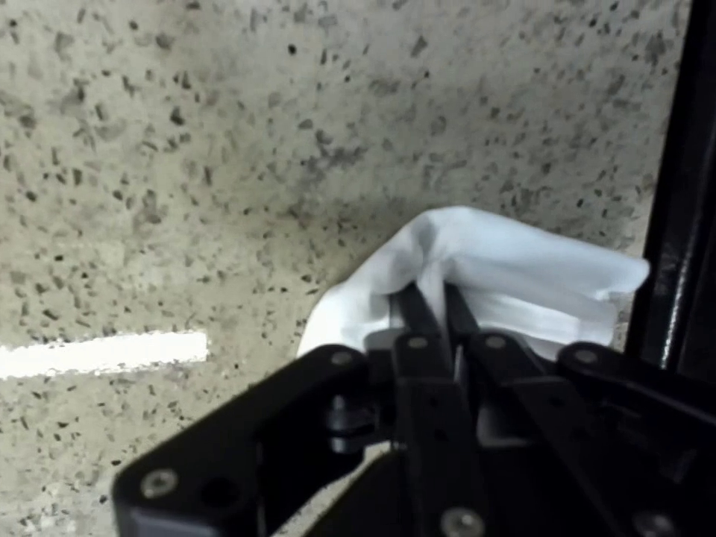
Pick the nearer of the crumpled white napkin seen at (522, 254) and the spot at (282, 108).
The spot at (282, 108).
whats closer to the camera the speckled beige-grey counter seen at (74, 187) or the spot at (274, 296)
The speckled beige-grey counter seen at (74, 187).
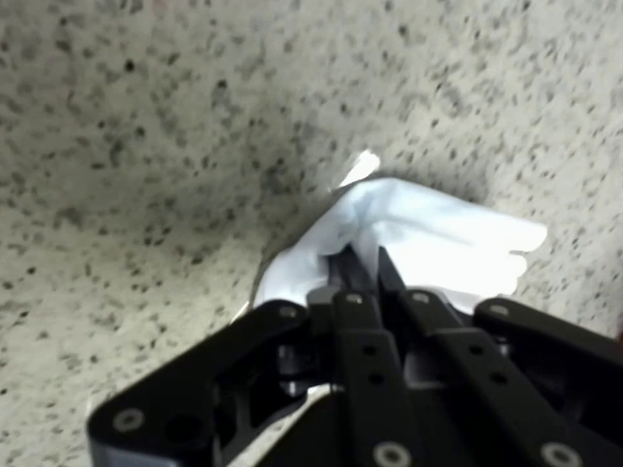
Pick the nearer of the napkin seen at (436, 240) and the spot at (144, 160).
The spot at (144, 160).
whats closer to the camera the counter seen at (53, 162) or the spot at (554, 269)
The counter seen at (53, 162).
